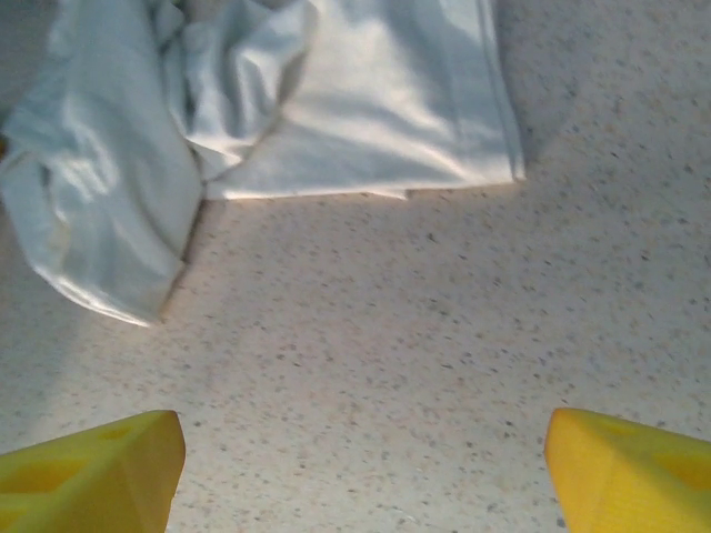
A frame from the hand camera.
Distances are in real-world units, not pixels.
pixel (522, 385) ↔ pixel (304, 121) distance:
20.4 centimetres
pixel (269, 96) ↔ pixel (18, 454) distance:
23.7 centimetres
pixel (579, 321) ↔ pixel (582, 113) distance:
10.4 centimetres
